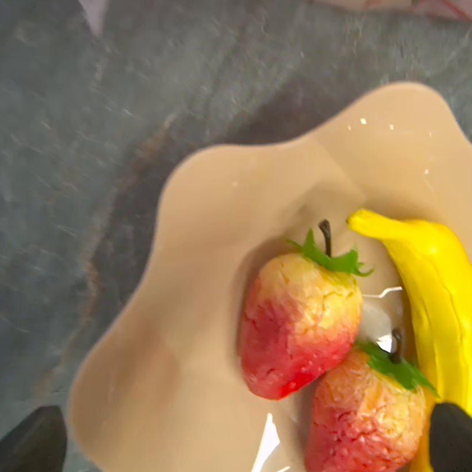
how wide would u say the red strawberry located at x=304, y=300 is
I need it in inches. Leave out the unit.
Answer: 2.7
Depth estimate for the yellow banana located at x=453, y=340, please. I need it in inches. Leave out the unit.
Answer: 6.3
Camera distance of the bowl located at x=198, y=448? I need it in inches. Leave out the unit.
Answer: 7.3
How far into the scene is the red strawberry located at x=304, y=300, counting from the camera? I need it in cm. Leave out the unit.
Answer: 16.3
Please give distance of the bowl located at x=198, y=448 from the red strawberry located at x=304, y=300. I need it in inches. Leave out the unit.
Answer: 3.5
